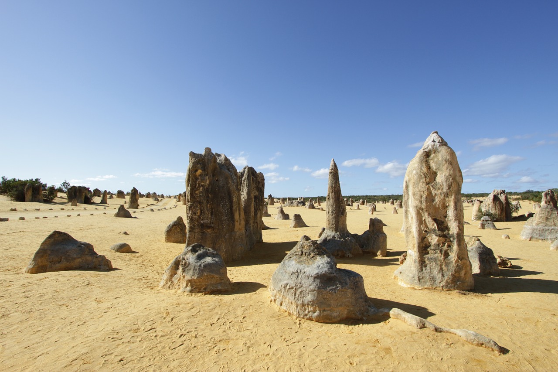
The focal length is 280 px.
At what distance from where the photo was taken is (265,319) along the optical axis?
4.25 metres

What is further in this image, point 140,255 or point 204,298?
point 140,255

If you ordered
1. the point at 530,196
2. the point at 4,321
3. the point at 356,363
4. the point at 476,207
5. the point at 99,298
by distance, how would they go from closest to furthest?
the point at 356,363
the point at 4,321
the point at 99,298
the point at 476,207
the point at 530,196

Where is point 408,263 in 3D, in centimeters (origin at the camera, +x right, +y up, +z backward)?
(309, -185, -661)

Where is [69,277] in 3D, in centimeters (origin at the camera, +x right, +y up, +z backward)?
(-470, -205, -621)

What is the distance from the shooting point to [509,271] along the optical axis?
25.6 feet

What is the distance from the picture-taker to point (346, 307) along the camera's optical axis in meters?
4.29

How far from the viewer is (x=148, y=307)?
4578mm

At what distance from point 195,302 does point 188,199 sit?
4368mm

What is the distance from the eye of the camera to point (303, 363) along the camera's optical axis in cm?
324

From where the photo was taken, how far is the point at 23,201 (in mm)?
26719

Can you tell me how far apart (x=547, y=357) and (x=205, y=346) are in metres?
4.38

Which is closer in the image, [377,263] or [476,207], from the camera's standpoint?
[377,263]

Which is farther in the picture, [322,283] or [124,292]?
[124,292]

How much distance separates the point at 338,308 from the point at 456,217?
12.4 feet

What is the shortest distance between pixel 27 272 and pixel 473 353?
8957mm

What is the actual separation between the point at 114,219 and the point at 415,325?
1983 cm

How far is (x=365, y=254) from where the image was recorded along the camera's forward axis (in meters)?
10.3

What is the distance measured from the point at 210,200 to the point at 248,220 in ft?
10.8

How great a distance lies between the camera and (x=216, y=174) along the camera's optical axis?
30.1ft

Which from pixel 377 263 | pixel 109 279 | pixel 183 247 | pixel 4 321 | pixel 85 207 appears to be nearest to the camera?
pixel 4 321

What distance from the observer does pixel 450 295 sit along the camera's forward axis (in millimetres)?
5680

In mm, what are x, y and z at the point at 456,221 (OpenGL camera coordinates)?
(3967, -789, -6164)
